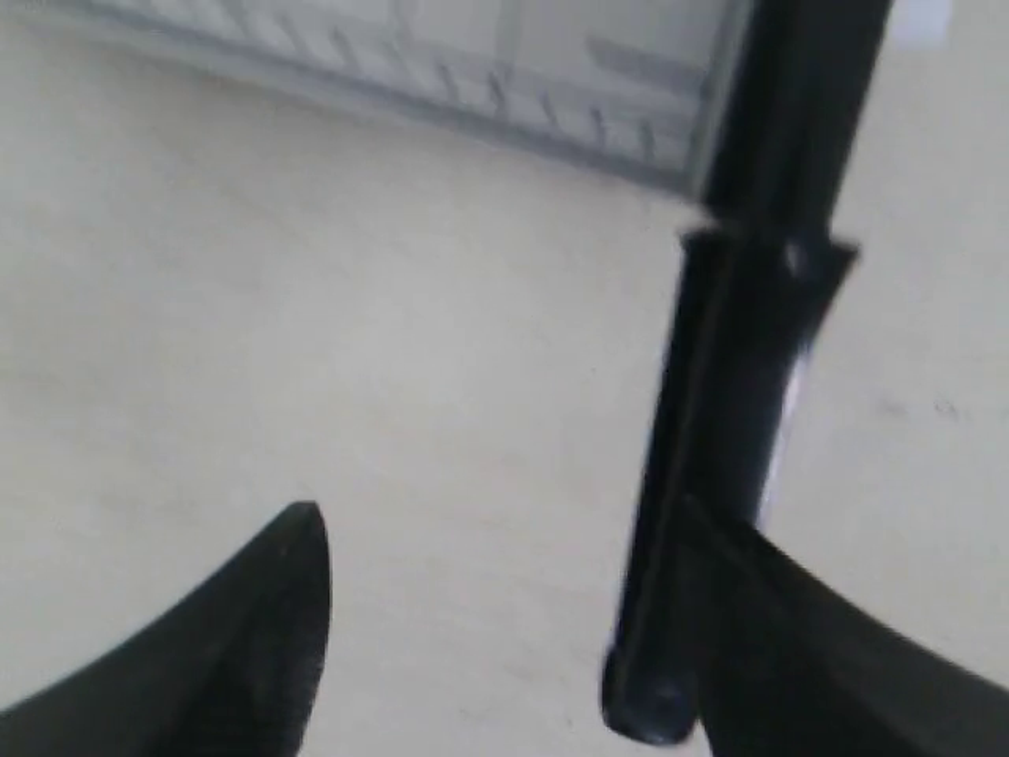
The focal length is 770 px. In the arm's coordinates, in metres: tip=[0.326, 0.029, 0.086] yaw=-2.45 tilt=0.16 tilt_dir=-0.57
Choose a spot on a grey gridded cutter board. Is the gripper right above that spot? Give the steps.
Grey gridded cutter board: pixel (607, 85)
Spot straight below the gripper: (511, 389)
Error right in the image ≈ 0.018 m
Error up in the image ≈ 0.076 m
Image right, in the arm's axes = (cos(yaw), sin(yaw)) = (cos(-2.45), sin(-2.45)) = (-0.770, -0.638)
Image up, in the arm's axes = (-sin(yaw), cos(yaw)) = (0.638, -0.770)
Move = error right · image right + error up · image up = 0.018 · (-0.770, -0.638) + 0.076 · (0.638, -0.770) = (0.035, -0.070) m
Target = tip + move = (0.326, 0.029) + (0.035, -0.070) = (0.361, -0.041) m
Length of the move = √(0.035² + (-0.070)²) = 0.078 m
Lined up (within 0.02 m)? 0.078 ≥ 0.02, so no
